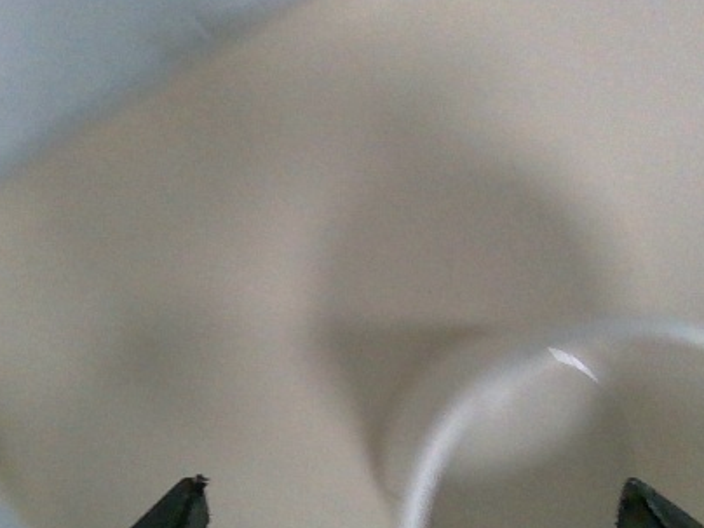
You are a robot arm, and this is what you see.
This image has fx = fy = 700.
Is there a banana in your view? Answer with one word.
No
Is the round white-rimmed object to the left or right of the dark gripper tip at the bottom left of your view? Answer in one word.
Right
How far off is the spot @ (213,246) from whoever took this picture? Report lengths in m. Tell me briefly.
Close to 0.214 meters.
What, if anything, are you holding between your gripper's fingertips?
Nothing visibly gripped
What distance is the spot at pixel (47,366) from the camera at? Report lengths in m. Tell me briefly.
Around 0.206 meters.
